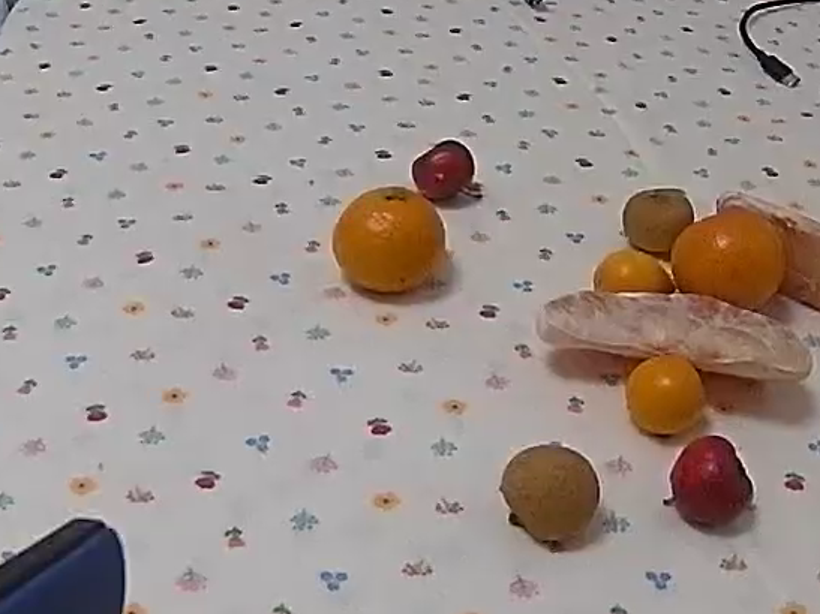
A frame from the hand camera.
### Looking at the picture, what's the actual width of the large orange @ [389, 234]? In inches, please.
1.6 inches

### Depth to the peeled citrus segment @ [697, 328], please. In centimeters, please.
36.5 centimeters

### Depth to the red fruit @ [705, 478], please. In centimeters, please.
31.5 centimeters

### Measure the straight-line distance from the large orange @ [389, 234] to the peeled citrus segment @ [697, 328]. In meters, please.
0.112 meters

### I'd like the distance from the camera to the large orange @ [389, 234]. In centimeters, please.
39.2 centimeters

